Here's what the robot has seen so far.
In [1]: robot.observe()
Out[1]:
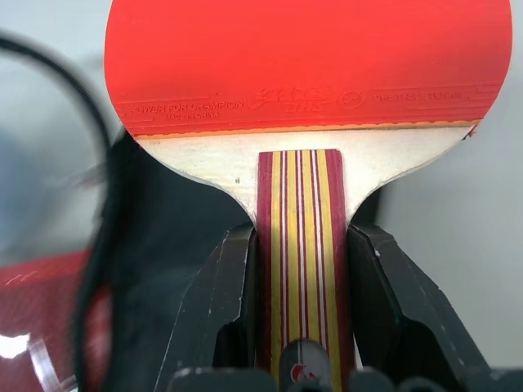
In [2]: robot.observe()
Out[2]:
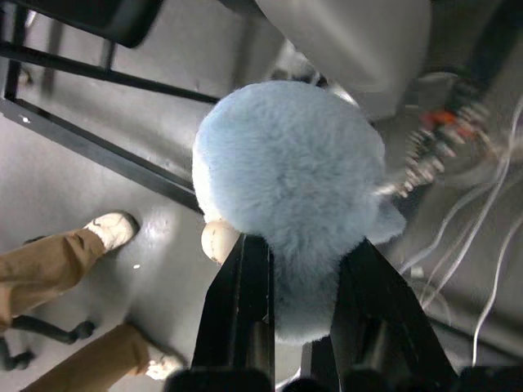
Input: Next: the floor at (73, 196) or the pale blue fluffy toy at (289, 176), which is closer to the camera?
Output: pale blue fluffy toy
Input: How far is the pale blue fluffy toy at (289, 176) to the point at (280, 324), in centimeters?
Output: 3.7
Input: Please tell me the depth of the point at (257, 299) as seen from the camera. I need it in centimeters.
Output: 6.5
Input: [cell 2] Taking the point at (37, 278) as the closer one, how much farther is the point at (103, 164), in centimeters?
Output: 12.3
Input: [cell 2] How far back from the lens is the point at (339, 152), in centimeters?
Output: 7.7
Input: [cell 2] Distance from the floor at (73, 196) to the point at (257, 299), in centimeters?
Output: 99.9
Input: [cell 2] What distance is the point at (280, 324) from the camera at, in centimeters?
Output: 7.9
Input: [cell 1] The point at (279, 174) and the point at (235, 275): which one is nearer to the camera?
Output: point at (235, 275)
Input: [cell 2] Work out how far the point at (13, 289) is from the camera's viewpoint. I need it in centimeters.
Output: 68.3
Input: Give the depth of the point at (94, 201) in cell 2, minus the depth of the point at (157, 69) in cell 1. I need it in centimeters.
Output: 80.0
